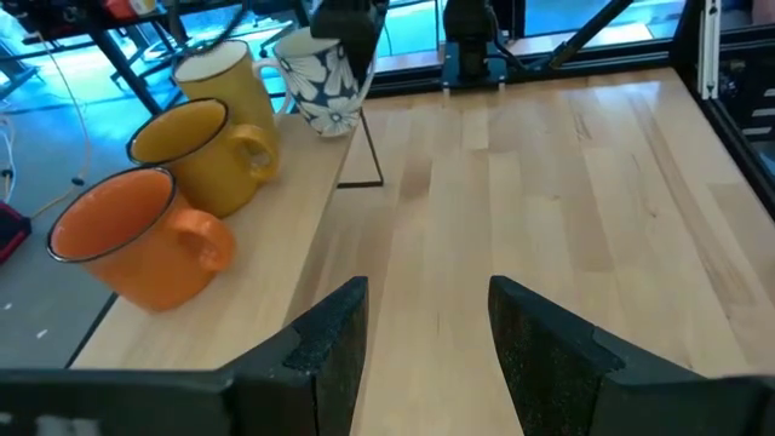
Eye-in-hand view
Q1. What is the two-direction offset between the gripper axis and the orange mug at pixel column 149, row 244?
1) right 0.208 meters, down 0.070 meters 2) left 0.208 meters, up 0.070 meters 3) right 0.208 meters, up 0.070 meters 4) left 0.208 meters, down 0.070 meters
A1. 4

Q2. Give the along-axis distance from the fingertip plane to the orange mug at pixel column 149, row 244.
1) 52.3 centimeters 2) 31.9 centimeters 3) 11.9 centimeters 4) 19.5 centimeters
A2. 4

